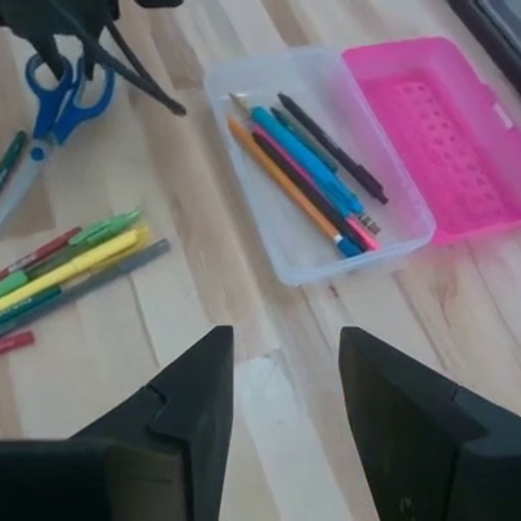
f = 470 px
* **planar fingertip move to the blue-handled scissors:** 0.162 meters to the left, then 0.035 meters up
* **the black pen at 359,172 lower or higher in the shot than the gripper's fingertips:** higher
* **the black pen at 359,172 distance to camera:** 0.405 meters
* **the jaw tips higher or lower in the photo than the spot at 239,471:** higher
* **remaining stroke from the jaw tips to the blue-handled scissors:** 0.316 meters
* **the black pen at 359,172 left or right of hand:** right
